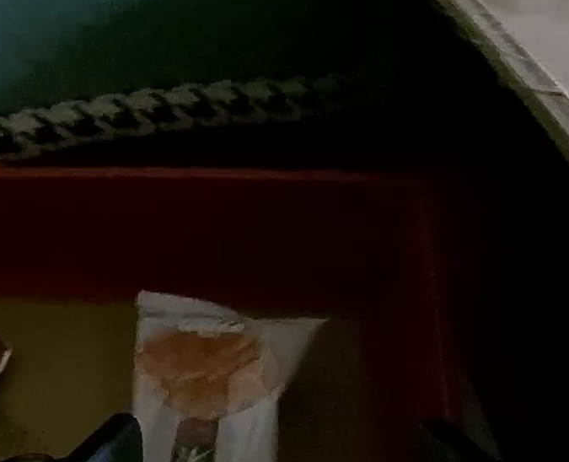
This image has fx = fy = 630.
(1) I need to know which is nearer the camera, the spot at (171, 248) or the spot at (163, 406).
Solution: The spot at (163, 406)
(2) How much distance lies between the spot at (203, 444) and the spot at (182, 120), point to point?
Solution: 14.0 centimetres
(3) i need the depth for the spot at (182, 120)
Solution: 26.8 centimetres
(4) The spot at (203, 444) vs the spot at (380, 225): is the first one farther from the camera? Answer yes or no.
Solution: No
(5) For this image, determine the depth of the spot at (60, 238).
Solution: 24.0 centimetres
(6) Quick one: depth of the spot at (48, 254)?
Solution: 24.6 centimetres
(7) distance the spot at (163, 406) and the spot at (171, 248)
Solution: 6.5 centimetres
